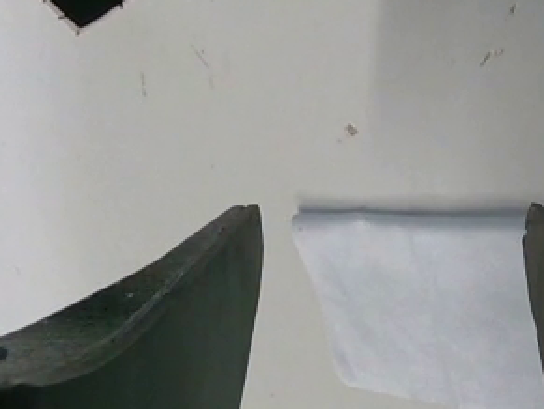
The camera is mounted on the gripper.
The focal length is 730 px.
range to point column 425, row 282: 24.1 cm
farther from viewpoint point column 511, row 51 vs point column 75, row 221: point column 75, row 221
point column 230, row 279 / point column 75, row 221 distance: 27.0 cm
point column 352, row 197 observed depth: 25.0 cm
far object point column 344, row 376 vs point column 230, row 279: point column 344, row 376
